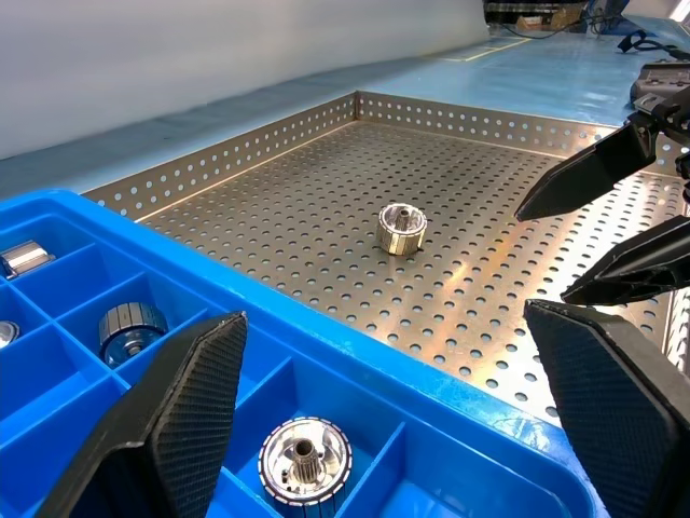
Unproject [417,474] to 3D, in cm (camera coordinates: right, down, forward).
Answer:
(3.1, 8.9, 17.7)

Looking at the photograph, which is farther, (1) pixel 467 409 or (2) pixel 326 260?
(2) pixel 326 260

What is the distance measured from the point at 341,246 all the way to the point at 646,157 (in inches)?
9.17

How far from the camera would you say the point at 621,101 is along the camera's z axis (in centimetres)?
69.5

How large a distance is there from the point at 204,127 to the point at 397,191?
0.346 meters

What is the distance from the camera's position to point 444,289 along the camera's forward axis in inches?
12.86

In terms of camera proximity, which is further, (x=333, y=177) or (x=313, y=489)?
(x=333, y=177)

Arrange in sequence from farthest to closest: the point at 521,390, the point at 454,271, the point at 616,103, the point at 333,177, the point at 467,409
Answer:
the point at 616,103 > the point at 333,177 > the point at 454,271 > the point at 521,390 > the point at 467,409

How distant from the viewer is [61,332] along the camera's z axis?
0.210 metres

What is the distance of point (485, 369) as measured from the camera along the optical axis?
260 millimetres

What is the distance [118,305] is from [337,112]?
19.55 inches

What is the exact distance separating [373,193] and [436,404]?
336mm

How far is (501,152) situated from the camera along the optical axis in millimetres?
549

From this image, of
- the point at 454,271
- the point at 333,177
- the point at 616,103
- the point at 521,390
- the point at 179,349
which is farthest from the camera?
the point at 616,103

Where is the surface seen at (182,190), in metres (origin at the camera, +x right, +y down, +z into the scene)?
(-0.177, -0.080, 0.463)

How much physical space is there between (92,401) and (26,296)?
0.104 m

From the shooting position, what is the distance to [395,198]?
17.84 inches

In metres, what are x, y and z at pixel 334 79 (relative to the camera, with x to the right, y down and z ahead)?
(-0.020, -0.365, 0.838)

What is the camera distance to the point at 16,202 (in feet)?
0.897

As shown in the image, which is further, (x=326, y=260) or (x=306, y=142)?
(x=306, y=142)

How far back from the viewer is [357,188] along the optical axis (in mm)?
471

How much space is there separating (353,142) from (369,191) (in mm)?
152

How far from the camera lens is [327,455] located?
17.4cm
